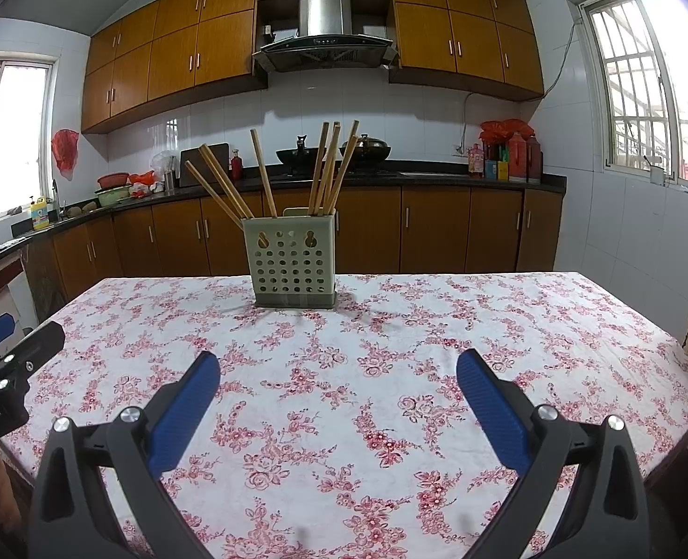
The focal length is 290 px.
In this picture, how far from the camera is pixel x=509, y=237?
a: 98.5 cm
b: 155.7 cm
b
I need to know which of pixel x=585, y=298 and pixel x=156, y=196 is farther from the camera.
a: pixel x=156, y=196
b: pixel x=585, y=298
a
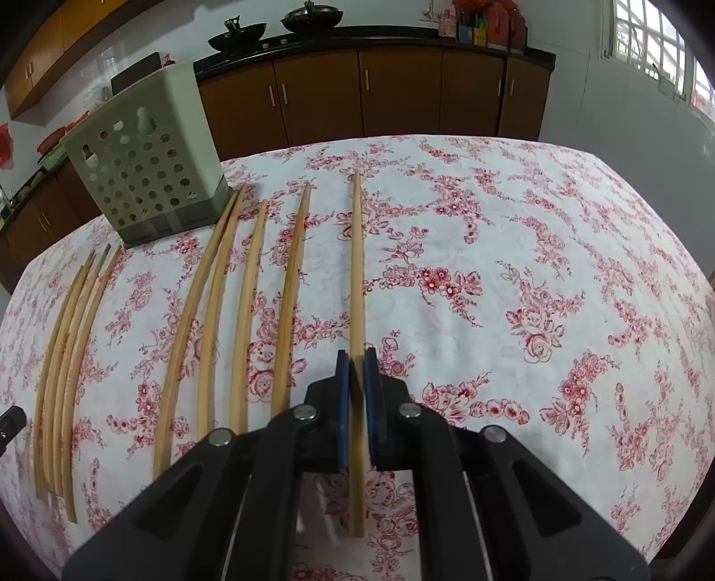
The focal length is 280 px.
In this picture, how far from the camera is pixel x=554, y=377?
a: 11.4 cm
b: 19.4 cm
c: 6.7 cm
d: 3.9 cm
a
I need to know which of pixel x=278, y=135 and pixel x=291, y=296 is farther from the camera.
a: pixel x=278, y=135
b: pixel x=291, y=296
a
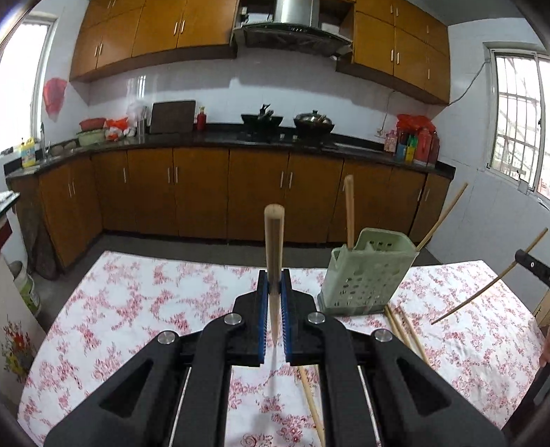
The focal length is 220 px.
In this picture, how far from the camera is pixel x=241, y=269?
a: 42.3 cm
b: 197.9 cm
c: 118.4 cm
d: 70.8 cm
a
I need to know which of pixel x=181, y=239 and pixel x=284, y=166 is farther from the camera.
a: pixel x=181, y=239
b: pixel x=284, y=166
a
